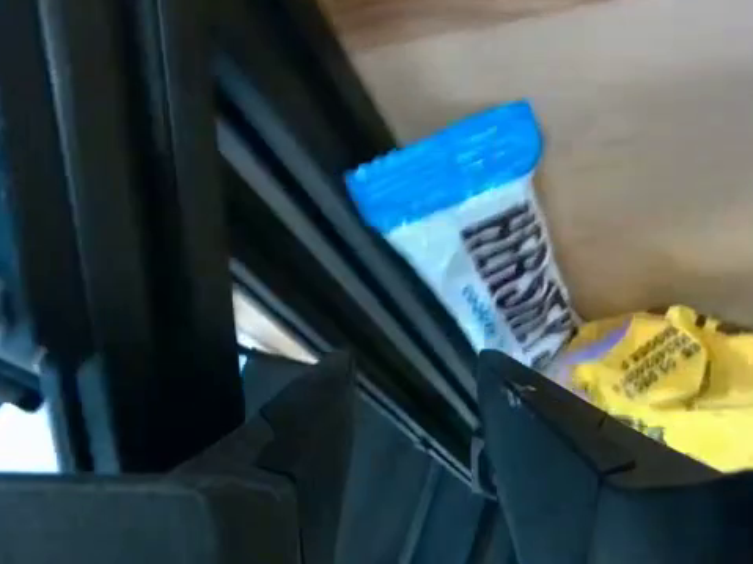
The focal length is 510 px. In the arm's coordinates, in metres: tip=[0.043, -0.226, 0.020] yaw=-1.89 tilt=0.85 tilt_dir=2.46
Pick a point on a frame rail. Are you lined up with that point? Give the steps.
Frame rail: at (324, 260)
Spot straight below the gripper: (452, 295)
Error right in the image ≈ -0.030 m
Error up in the image ≈ 0.002 m
Image right, in the arm's axes = (cos(yaw), sin(yaw)) = (cos(-1.89), sin(-1.89)) = (-0.314, -0.949)
Image up, in the arm's axes = (-sin(yaw), cos(yaw)) = (0.949, -0.314)
Move = error right × image right + error up × image up = -0.030 × (-0.314, -0.949) + 0.002 × (0.949, -0.314) = (0.011, 0.028) m
Goal = tip + move = (0.043, -0.226) + (0.011, 0.028) = (0.054, -0.198) m
Distance to move = √(0.011² + 0.028²) = 0.030 m
Lined up (within 0.02 m)? 0.030 ≥ 0.02, so no
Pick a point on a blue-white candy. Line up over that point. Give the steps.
Blue-white candy: at (473, 236)
Spot straight below the gripper: (452, 295)
Error right in the image ≈ 0.000 m
Error up in the image ≈ 0.019 m
Image right, in the arm's axes = (cos(yaw), sin(yaw)) = (cos(-1.89), sin(-1.89)) = (-0.314, -0.949)
Image up, in the arm's axes = (-sin(yaw), cos(yaw)) = (0.949, -0.314)
Move = error right × image right + error up × image up = 0.000 × (-0.314, -0.949) + 0.019 × (0.949, -0.314) = (0.018, -0.006) m
Goal = tip + move = (0.043, -0.226) + (0.018, -0.006) = (0.061, -0.232) m
Distance to move = √(0.018² + (-0.006)²) = 0.019 m
Lined up before the move (within 0.02 m)? 0.019 < 0.02, so yes
